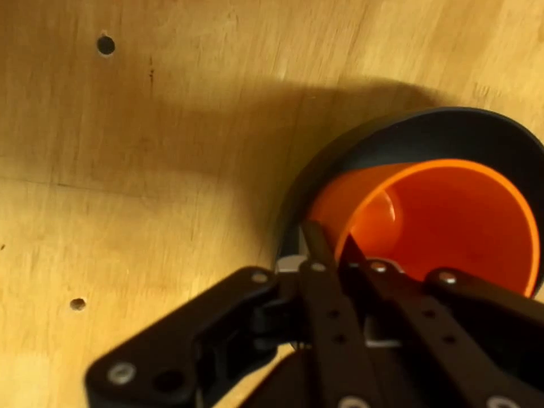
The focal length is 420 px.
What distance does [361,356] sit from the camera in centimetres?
8.2

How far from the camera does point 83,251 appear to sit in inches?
9.57

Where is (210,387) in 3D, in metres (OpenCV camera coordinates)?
(-0.015, 0.044, 0.099)

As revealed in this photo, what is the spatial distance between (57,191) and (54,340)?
102 millimetres

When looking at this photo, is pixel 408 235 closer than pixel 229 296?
No

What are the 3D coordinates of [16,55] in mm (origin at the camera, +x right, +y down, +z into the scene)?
(-126, -73, 199)

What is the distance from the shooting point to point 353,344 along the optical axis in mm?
87

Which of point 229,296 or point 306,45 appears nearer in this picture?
point 229,296

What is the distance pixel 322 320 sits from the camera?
95 millimetres

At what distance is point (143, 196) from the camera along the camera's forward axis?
240mm

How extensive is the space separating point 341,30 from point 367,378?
208 millimetres

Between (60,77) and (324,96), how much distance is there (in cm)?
14.4

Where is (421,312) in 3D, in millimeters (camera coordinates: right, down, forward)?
(35, 25, 99)

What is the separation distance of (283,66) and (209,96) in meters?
0.045

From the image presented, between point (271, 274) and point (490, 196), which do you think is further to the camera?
point (490, 196)

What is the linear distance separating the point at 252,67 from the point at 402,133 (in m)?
0.089

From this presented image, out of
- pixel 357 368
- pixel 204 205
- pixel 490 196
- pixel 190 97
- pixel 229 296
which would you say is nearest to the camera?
pixel 357 368

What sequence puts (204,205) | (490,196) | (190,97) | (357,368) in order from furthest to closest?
1. (204,205)
2. (190,97)
3. (490,196)
4. (357,368)

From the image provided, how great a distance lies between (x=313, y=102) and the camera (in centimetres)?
24.7

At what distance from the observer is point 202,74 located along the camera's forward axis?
0.739 ft

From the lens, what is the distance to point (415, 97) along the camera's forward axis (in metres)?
0.263

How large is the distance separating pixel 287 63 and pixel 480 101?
0.132 meters

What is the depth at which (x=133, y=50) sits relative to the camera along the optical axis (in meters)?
0.212
